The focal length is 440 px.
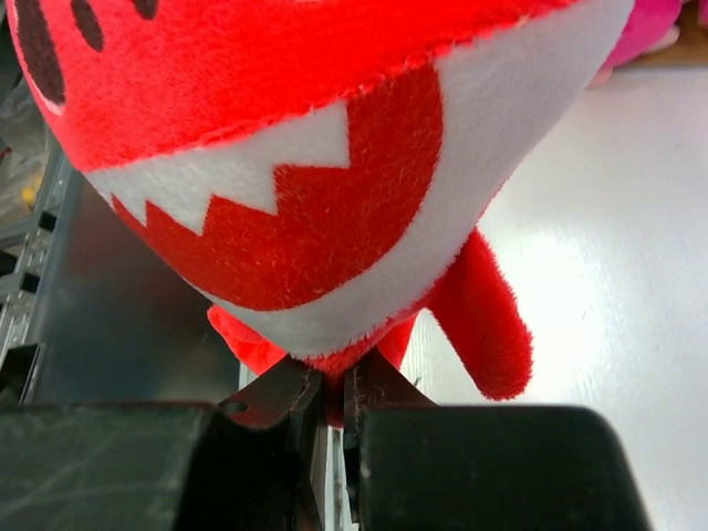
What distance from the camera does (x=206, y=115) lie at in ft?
0.204

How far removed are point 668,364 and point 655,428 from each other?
0.166ft

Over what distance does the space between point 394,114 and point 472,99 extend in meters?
0.012

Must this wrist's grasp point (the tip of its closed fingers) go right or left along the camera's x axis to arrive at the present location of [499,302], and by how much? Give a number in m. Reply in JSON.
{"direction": "right", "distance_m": 0.037}

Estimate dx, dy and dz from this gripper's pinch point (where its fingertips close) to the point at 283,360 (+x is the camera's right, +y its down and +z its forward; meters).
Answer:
(-0.012, 0.002, -0.048)

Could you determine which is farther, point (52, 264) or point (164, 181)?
point (52, 264)

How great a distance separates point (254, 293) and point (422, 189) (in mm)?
36

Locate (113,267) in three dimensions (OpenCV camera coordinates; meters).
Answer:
(-0.366, -0.002, 0.654)

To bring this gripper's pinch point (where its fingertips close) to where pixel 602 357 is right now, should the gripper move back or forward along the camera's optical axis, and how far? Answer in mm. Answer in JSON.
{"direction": "forward", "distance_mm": 208}

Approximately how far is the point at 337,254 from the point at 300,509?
0.041 meters

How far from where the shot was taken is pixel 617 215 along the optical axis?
0.394 m

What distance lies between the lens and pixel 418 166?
0.069 m

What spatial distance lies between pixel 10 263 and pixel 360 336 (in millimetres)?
918

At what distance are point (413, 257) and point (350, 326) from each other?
21 millimetres

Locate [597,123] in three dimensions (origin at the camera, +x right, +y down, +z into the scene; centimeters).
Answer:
(24.2, -14.6, 43.4)

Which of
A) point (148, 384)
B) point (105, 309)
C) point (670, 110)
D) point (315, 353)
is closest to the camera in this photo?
point (315, 353)

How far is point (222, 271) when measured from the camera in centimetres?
8.1

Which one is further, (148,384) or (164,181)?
(148,384)

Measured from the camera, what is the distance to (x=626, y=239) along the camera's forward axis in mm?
383

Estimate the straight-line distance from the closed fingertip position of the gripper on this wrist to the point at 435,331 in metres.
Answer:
0.288

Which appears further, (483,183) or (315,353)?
(315,353)

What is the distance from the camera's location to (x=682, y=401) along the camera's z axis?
32.5 cm

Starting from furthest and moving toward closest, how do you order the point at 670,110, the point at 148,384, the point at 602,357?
the point at 148,384 → the point at 670,110 → the point at 602,357

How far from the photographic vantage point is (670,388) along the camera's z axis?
0.331 m

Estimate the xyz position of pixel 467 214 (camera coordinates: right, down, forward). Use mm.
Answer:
(21, -10, 83)

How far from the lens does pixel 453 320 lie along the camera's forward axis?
10.1 cm

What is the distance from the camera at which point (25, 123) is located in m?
0.992
